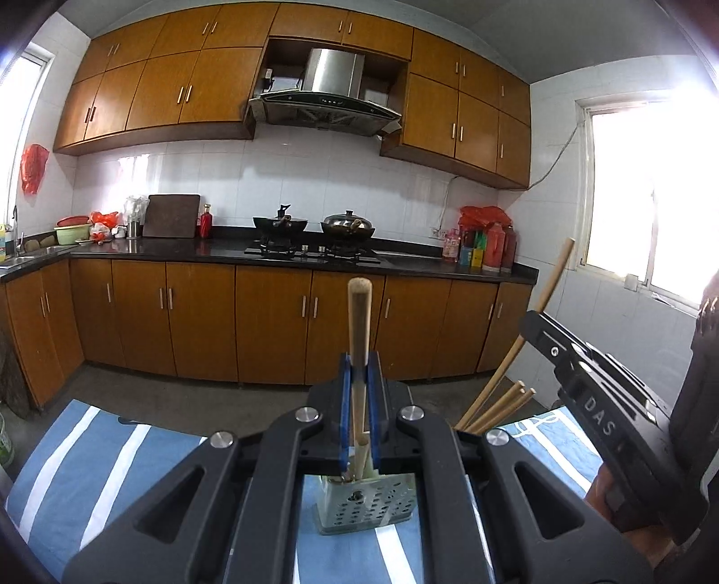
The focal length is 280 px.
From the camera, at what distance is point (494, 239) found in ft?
5.785

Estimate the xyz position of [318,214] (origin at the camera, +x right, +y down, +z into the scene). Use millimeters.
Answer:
(-269, -534, 1798)

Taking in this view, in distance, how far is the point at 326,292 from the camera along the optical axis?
137.4 cm

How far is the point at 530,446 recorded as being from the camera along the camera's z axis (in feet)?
1.402

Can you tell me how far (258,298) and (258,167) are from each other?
0.931 metres

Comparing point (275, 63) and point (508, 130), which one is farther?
point (508, 130)

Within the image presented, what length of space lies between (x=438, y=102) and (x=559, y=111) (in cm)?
100.2

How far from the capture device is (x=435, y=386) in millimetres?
1726

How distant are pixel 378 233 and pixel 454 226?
643mm

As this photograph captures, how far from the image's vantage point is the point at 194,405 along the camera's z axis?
1.179m

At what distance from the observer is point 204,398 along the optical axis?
1.258 meters

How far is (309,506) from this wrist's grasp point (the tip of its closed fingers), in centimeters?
31.1

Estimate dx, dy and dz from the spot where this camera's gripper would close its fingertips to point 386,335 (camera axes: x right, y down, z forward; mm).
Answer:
(154, 201, 1401)

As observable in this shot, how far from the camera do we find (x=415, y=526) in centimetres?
27.1

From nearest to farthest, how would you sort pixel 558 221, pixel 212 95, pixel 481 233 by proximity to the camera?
1. pixel 212 95
2. pixel 558 221
3. pixel 481 233

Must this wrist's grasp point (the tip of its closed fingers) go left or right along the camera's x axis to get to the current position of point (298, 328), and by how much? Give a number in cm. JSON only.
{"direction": "left", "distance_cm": 30.9}

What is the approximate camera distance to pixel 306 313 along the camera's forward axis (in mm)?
1380

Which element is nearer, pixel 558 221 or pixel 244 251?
pixel 244 251

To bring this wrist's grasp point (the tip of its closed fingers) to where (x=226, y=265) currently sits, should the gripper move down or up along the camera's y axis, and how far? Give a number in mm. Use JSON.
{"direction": "up", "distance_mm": 166}

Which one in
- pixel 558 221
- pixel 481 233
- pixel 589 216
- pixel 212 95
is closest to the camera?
pixel 212 95

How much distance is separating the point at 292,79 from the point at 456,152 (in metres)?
1.236

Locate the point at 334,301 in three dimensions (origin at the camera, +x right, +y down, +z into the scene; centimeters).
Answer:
(-12.2, 4.0, 139.7)

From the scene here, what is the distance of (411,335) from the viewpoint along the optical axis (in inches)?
61.97

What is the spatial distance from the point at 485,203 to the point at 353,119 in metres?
1.323

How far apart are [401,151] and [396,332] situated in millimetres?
1151

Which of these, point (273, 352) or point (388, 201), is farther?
point (388, 201)

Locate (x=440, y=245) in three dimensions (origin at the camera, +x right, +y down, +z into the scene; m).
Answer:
(0.638, -0.378, 2.079)
